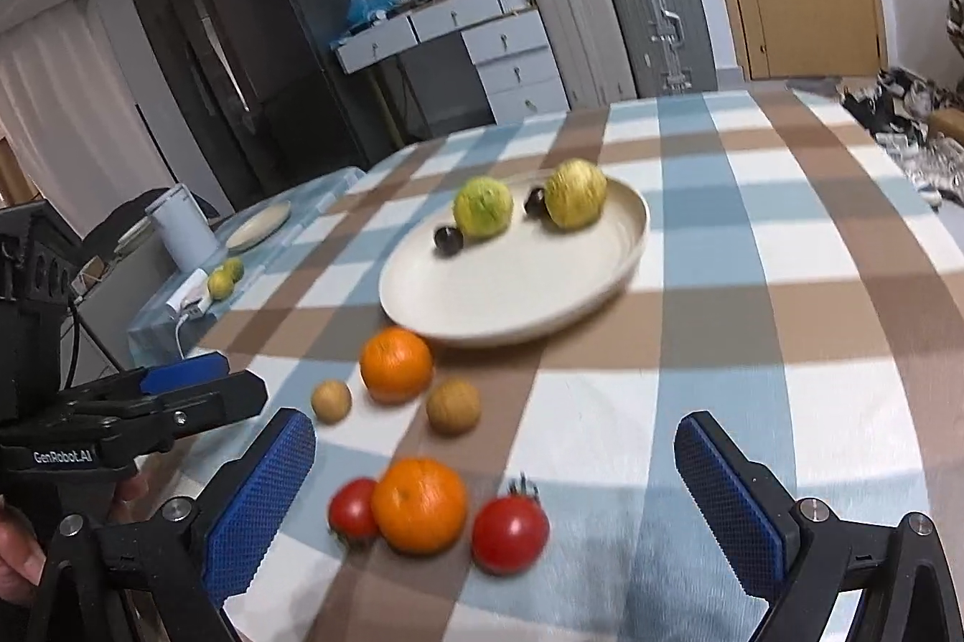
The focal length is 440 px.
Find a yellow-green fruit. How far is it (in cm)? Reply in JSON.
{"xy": [575, 188], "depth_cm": 31.1}
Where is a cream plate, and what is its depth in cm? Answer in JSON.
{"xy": [519, 285], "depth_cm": 30.5}
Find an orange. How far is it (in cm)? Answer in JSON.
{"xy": [420, 496], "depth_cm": 16.5}
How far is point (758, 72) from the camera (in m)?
1.89
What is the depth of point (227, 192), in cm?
276.6
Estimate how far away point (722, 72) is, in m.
1.93
